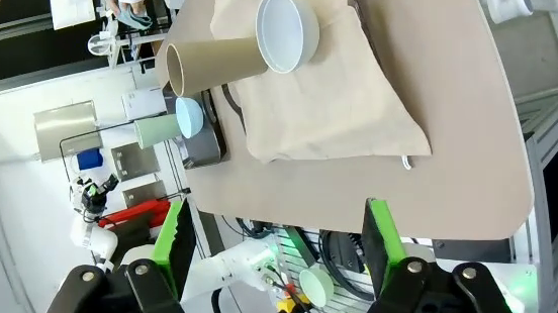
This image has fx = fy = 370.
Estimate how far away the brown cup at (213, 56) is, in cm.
60.0
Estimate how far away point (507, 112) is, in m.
0.301
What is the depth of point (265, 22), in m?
0.534
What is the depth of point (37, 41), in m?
4.090
